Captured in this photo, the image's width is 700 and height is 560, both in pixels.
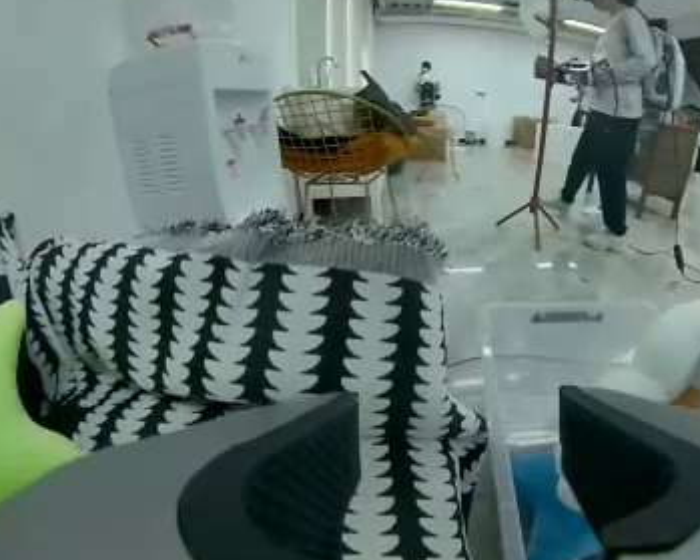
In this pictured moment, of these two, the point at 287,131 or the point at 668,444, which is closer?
the point at 668,444

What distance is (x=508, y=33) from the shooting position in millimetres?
3842

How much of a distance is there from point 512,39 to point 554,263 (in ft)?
17.453

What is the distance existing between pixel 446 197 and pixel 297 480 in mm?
2423

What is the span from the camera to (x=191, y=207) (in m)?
0.674

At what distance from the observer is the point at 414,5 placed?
13.913 ft

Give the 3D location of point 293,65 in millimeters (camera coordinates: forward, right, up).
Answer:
(1576, -402, 1202)

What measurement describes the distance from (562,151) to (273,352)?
4560mm

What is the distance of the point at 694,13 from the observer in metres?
1.470

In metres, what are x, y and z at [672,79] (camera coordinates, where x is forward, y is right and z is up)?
(0.708, 1.482, 0.997)

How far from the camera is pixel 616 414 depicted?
0.049 m

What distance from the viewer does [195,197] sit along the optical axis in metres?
0.660

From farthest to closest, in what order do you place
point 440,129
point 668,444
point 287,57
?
point 440,129, point 287,57, point 668,444

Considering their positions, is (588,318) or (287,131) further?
(287,131)

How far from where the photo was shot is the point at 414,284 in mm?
280

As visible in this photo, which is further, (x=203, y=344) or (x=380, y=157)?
(x=380, y=157)

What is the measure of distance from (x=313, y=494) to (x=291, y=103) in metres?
1.015

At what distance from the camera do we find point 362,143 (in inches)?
36.88

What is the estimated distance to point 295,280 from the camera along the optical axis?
0.292 metres

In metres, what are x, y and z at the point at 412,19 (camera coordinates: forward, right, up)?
(4.245, 0.745, 4.616)

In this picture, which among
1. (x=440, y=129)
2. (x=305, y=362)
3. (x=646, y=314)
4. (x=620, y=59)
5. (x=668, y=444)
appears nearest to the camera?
(x=668, y=444)

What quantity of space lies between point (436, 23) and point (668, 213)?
5043mm

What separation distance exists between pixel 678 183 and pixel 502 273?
193.1 cm
